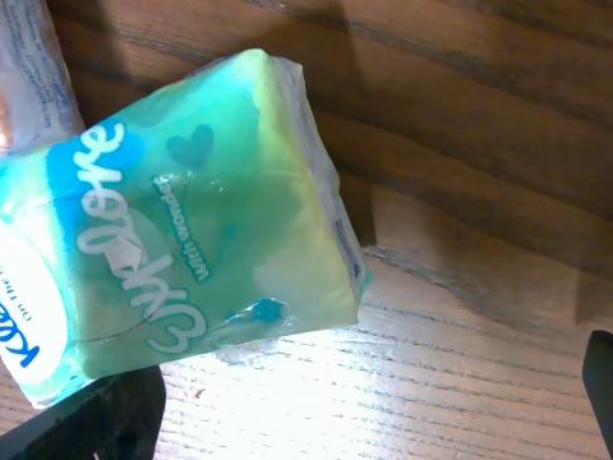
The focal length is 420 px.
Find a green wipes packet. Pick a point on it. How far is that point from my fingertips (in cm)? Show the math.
Where the fingertips would meet: at (359, 380), depth ≈ 9.5 cm
Green wipes packet: at (157, 248), depth ≈ 6.7 cm
Ahead = object depth - fingertip depth = 6.7 - 9.5 = -2.8 cm
Right of the fingertips ≈ -3.3 cm
Down from the fingertips ≈ -3.2 cm
Distance = √(ahead² + right² + down²) = √((-2.8)² + (-3.3)² + (-3.2)²) = 5.4 cm
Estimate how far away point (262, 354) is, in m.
0.110
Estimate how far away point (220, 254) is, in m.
0.069
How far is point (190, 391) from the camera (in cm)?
11.3
